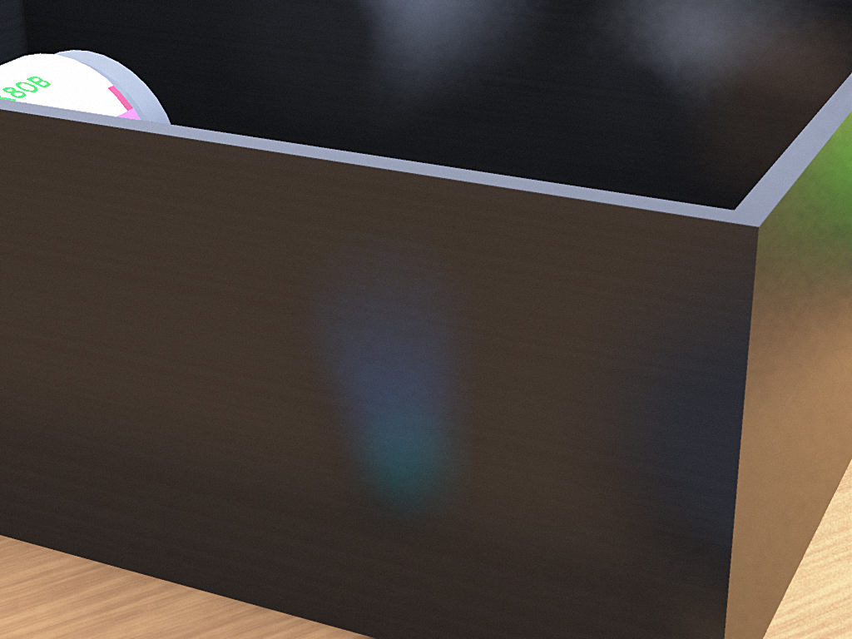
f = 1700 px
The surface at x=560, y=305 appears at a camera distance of 35 cm.
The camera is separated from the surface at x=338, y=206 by 37 cm.
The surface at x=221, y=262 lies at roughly 39 cm from the camera.
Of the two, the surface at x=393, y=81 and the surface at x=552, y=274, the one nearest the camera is the surface at x=552, y=274.
